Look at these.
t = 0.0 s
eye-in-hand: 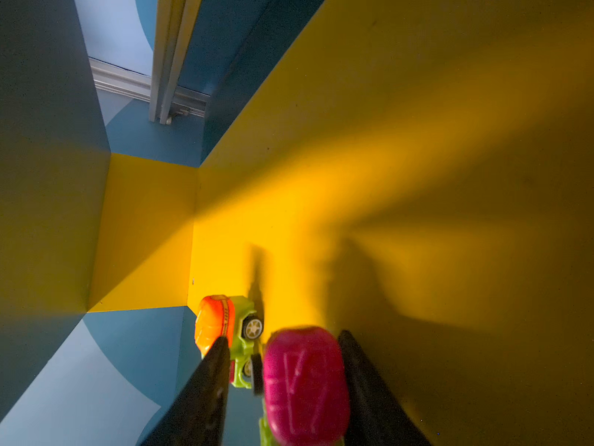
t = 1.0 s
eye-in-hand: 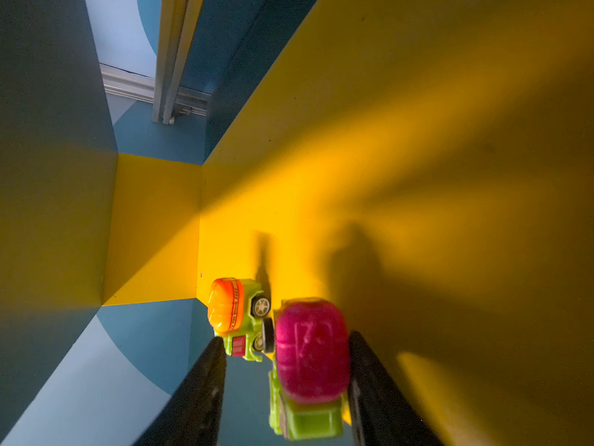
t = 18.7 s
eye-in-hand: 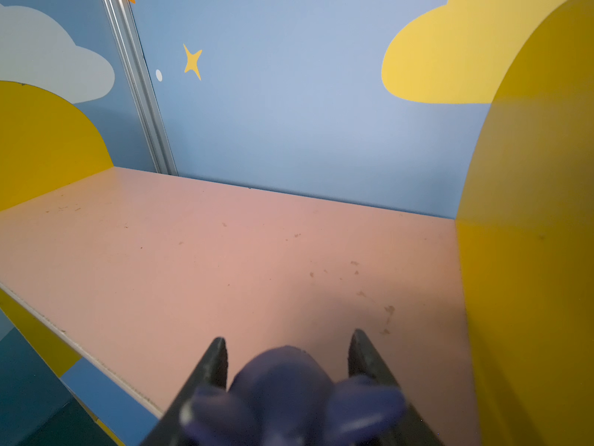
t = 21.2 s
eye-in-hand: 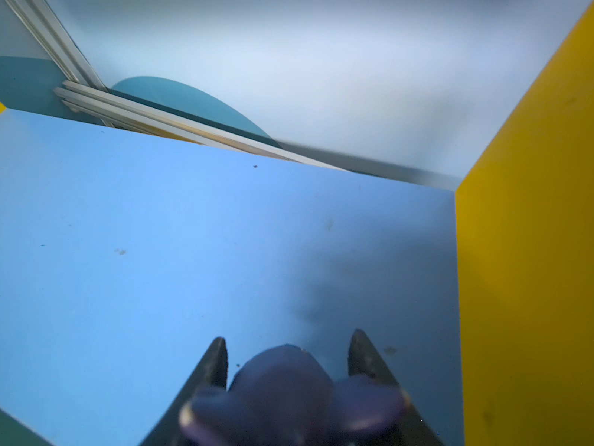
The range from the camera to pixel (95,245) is 18.2 cm.
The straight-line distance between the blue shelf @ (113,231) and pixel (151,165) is 6.6 cm.
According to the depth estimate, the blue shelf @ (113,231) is 18.7 cm from the camera.
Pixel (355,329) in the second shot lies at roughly 11.0 cm from the camera.
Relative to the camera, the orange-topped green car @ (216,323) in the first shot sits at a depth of 14.4 cm.
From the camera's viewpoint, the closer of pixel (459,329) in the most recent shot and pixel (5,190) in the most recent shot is pixel (459,329) in the most recent shot.
